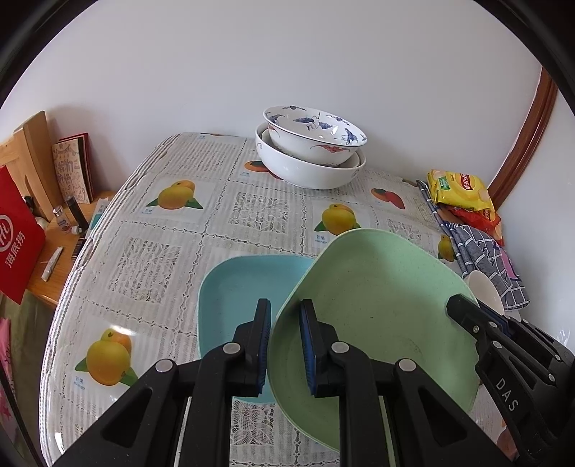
<question>Under 200 millimeters from the camera, the spot at pixel x=199, y=202? Return a boolean.</question>
<answer>false</answer>
<question>am i right that the spot at pixel x=304, y=201 is further from camera than the spot at pixel x=322, y=390
Return a boolean.</question>
<answer>true</answer>
<question>Is the spot at pixel x=264, y=288 farther from the camera than the spot at pixel x=203, y=342, or is it the other way around?</question>
<answer>spot at pixel x=264, y=288</answer>
<question>Which one is deeper in the image, the spot at pixel x=341, y=350 or the spot at pixel x=360, y=264?</question>
<answer>spot at pixel x=360, y=264</answer>
<question>Estimate the real-world distance between the spot at pixel x=199, y=202 and the spot at pixel x=360, y=264. I need it in mm. No need to be exact. Digits only.</question>
<answer>240</answer>
<question>Determine the distance from the spot at pixel x=264, y=288 to the spot at pixel x=322, y=390. I need it in mm. No need to be exact. Digits only.</question>
<answer>166</answer>
